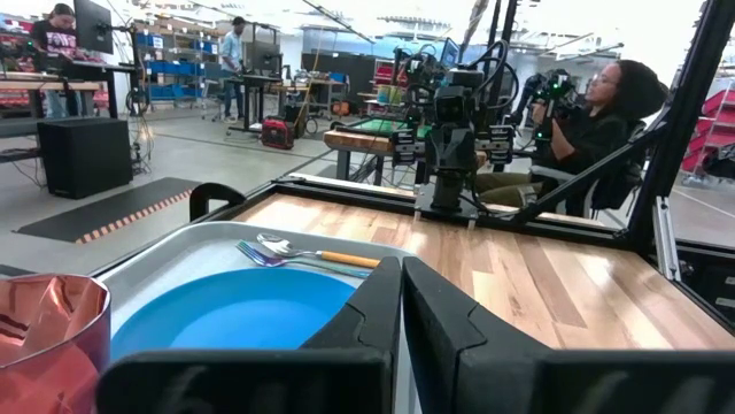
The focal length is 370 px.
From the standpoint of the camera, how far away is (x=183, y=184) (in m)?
3.600

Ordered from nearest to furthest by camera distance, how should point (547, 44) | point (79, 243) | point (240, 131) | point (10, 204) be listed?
point (79, 243) → point (10, 204) → point (547, 44) → point (240, 131)

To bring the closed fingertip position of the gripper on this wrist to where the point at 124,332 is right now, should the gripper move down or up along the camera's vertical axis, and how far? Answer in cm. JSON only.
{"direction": "down", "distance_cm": 8.9}

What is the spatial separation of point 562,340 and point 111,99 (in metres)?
4.519

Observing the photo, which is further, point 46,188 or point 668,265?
point 46,188

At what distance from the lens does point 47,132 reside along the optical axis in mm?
2841

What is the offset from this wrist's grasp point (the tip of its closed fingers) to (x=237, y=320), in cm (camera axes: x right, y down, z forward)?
(-14.9, 9.6, 27.8)

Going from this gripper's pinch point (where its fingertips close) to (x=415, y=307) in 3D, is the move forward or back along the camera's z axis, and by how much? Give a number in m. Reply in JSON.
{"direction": "back", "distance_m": 0.025}

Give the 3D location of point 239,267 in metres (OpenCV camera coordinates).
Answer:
(-0.174, 0.076, 0.495)

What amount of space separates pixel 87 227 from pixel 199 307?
277.5cm

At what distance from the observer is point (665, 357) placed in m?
0.036

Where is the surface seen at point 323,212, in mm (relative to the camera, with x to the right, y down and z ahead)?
(-93, 4, 741)

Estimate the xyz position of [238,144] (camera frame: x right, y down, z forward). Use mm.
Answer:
(-1910, -953, 5375)

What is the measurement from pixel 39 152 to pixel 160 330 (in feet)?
11.785

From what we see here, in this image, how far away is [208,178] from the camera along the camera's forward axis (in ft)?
12.522

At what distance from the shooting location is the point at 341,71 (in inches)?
216.98

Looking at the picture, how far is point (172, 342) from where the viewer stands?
34.4cm

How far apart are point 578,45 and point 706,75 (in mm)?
4833

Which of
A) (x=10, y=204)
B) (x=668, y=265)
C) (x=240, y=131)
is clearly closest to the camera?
(x=668, y=265)

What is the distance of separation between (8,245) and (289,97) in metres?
4.227

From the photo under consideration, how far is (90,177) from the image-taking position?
119.28 inches

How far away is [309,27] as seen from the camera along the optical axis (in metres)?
5.457

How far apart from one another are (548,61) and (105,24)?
16.423 feet

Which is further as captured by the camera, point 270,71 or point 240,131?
point 240,131

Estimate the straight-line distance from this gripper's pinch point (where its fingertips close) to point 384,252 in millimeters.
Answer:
445

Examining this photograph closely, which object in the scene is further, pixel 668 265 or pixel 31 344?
pixel 668 265

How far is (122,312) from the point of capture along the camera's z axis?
38.0cm
